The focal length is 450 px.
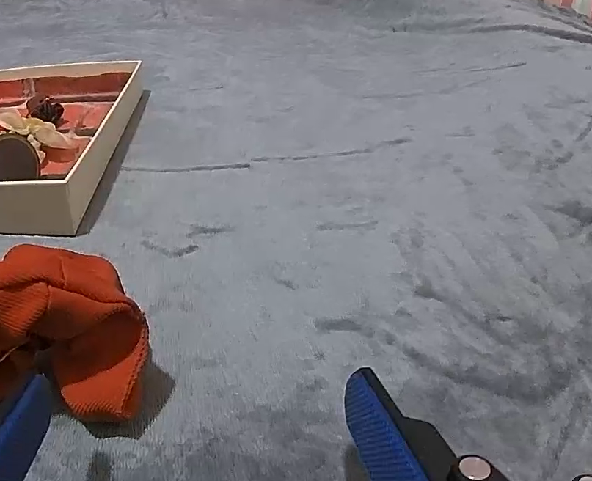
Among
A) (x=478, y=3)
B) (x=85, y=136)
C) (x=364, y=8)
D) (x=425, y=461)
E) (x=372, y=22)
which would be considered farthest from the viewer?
(x=364, y=8)

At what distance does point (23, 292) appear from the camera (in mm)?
113

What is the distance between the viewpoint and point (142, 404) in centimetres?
15.3

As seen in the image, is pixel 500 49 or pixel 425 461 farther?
pixel 500 49

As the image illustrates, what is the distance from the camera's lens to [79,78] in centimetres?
38.7

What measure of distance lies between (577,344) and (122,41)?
2.095ft

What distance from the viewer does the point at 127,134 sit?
33.2 centimetres

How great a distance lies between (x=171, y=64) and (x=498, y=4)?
50.5 centimetres

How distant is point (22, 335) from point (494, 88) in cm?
47.4

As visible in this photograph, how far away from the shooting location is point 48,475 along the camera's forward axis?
12.2 cm

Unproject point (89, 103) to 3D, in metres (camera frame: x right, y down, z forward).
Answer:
(-0.186, -0.132, 0.378)

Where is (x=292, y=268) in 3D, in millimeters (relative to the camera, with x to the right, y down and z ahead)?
(-2, 14, 223)

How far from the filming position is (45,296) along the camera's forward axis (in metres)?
0.115

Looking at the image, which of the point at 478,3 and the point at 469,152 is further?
the point at 478,3

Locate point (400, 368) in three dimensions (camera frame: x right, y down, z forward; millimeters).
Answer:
(46, 52, 183)

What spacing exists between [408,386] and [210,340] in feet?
0.279

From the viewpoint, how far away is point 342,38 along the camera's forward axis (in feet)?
2.243

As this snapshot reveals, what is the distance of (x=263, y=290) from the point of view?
209mm

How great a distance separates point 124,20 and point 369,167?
0.622 m

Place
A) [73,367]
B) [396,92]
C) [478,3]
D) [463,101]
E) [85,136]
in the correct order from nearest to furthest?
[73,367] → [85,136] → [463,101] → [396,92] → [478,3]

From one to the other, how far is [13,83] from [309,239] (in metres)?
0.352

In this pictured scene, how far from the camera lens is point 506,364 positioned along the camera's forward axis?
0.192 meters

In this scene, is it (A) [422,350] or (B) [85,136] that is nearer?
(A) [422,350]
